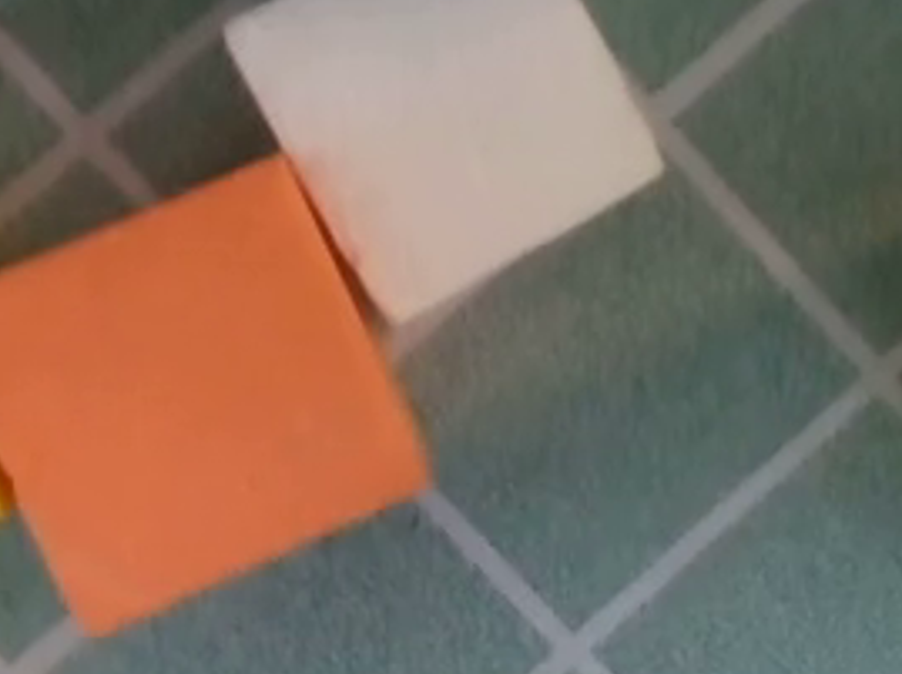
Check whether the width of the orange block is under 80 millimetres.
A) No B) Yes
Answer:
B) Yes
